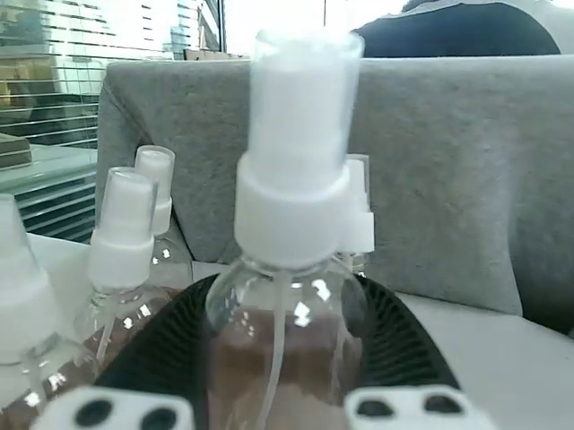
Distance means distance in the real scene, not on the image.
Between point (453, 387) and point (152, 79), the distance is 33 centimetres.
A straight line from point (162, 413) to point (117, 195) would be 10 centimetres long.
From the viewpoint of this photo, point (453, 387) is 8 centimetres away.
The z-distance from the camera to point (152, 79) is 34 centimetres.
